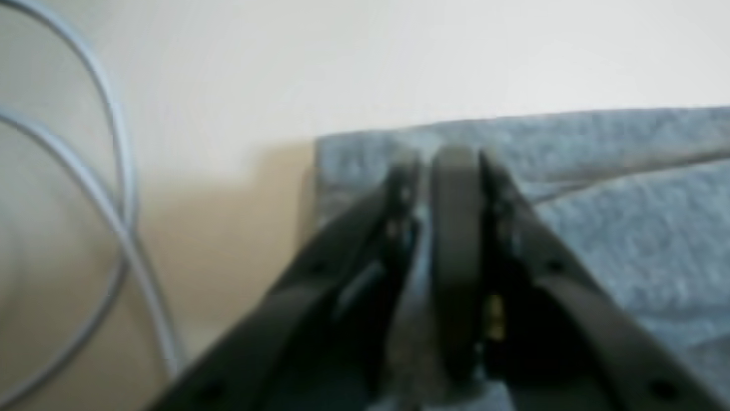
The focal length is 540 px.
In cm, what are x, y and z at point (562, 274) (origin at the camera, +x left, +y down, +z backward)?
(-3.1, 1.1, -8.1)

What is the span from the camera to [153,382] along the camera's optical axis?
0.199 m

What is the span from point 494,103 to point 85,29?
0.495 ft

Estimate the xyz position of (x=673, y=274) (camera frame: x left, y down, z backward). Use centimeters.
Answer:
(-9.5, 2.1, -15.5)

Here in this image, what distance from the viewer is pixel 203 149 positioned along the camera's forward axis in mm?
203

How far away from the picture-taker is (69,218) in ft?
0.681

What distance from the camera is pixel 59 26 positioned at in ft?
0.706

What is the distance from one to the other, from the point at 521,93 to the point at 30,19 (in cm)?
18.1

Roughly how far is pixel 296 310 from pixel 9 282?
6.87 inches

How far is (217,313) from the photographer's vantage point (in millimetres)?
197

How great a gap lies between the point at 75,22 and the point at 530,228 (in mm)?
193

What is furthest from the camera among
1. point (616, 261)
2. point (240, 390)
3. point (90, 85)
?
point (90, 85)

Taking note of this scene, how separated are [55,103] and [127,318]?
0.268ft

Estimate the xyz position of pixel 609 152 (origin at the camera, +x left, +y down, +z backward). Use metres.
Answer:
(-0.085, -0.018, -0.178)

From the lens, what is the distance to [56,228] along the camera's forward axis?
0.208 meters

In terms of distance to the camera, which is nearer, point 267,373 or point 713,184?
point 267,373

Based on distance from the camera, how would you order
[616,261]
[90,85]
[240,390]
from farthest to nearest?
[90,85], [616,261], [240,390]

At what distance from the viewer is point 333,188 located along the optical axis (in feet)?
0.627

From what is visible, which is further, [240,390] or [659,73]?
[659,73]

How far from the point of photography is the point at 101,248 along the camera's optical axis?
205mm

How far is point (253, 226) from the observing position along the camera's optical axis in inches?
7.79

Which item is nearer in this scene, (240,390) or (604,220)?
(240,390)

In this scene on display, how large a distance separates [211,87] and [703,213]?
173 mm
